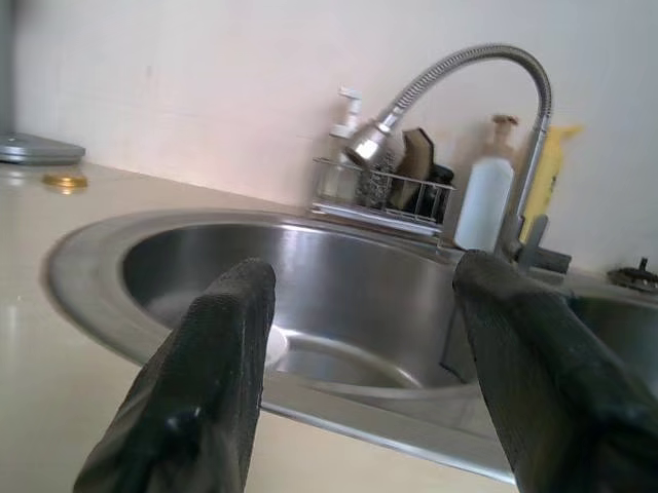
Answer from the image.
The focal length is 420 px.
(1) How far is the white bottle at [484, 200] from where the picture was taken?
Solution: 569 mm.
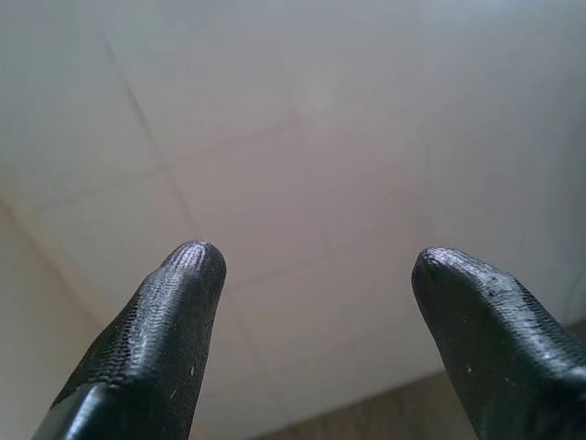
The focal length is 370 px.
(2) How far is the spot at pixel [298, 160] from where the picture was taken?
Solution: 545 mm.
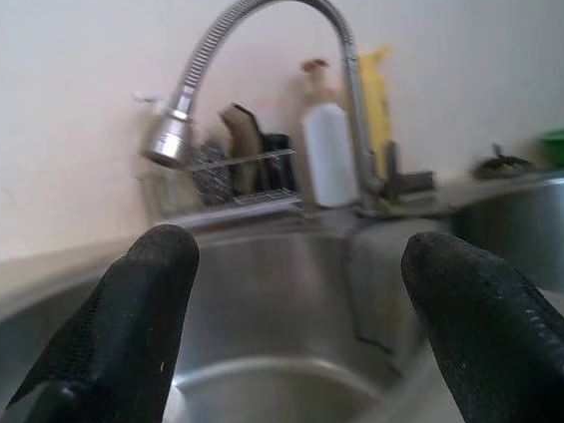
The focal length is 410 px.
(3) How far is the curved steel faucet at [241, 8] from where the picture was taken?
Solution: 368 mm.
